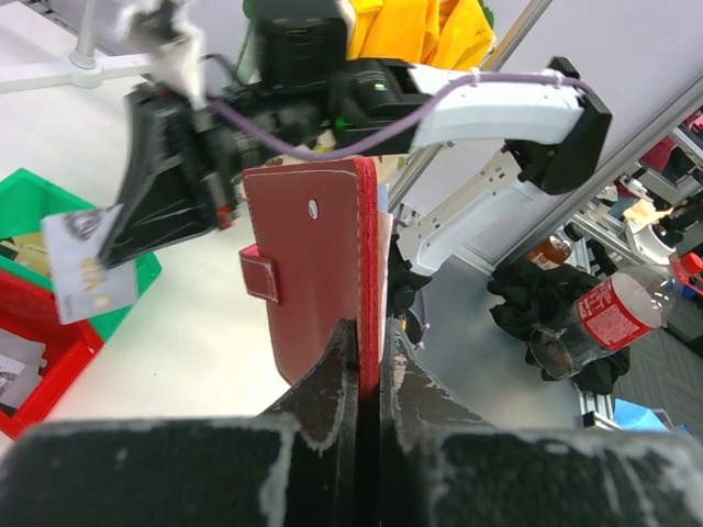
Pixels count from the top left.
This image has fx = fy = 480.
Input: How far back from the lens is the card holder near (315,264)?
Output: 15.6 centimetres, roughly.
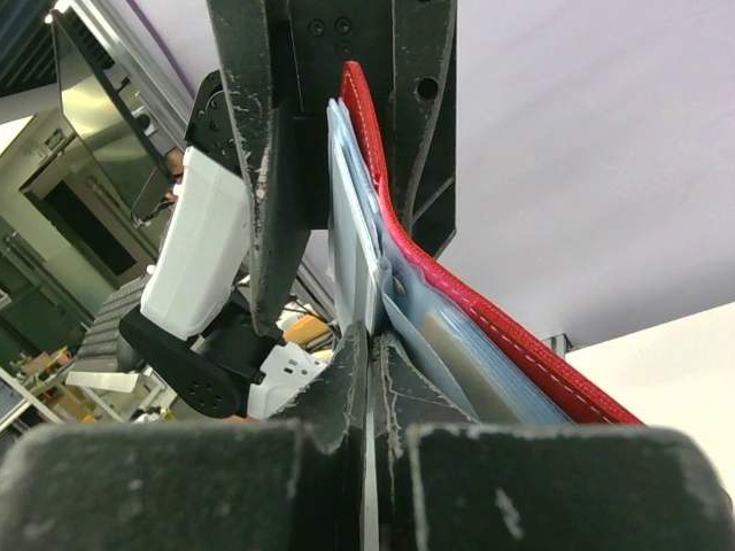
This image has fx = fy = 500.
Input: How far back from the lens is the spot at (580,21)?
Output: 50.7 centimetres, roughly.
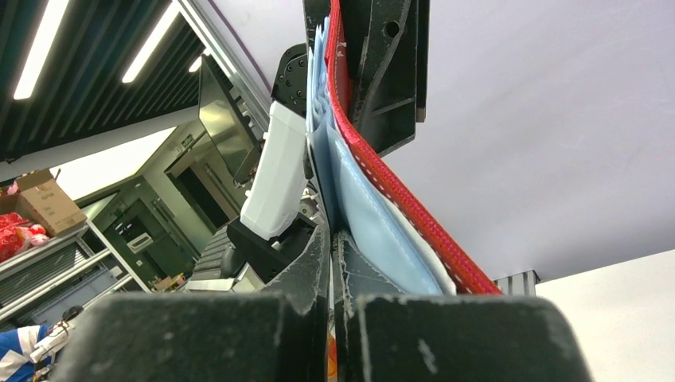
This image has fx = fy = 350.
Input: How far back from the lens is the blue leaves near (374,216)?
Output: 11.9 centimetres, roughly.
